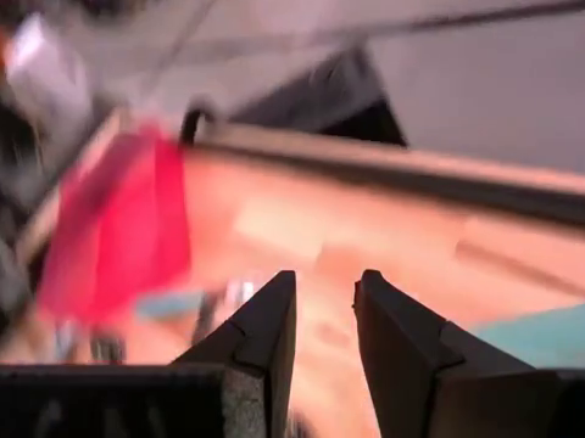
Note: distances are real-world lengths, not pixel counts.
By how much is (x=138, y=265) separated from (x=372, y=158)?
32.5 centimetres

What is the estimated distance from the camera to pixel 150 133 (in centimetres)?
59.2

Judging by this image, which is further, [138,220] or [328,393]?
[138,220]

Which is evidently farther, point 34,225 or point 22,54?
point 22,54

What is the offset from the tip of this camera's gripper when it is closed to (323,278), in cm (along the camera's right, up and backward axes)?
(1.9, -3.5, -25.7)

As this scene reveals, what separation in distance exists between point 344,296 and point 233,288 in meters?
0.127

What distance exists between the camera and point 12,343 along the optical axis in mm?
569

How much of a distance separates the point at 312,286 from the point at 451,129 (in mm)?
1269

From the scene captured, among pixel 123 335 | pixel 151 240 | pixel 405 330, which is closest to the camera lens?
pixel 405 330

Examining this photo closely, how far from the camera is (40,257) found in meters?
0.643

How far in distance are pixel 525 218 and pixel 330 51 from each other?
6.464 ft

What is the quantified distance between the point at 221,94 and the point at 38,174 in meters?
1.776

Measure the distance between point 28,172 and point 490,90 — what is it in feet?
11.004

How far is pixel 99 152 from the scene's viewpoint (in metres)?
0.743

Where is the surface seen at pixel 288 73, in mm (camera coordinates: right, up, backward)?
(-24, 795, -2160)

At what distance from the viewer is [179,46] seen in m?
3.095

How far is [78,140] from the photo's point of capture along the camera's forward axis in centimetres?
313.0

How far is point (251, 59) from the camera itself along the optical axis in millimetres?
2438

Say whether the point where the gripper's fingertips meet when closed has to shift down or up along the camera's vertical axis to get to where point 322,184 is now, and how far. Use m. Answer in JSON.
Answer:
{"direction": "up", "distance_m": 0.056}

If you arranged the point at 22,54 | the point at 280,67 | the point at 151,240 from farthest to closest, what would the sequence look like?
the point at 22,54
the point at 280,67
the point at 151,240

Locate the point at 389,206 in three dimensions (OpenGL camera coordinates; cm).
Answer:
(9.0, 1.2, -37.0)

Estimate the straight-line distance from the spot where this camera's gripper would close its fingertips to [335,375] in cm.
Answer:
23.2

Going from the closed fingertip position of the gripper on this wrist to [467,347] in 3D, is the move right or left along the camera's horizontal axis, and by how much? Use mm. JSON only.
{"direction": "right", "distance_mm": 19}

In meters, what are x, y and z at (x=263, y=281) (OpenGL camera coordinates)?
(-0.029, -0.063, -0.398)

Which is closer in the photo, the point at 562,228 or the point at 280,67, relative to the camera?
the point at 562,228

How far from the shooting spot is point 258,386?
56 mm

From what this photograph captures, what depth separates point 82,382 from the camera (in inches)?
1.35
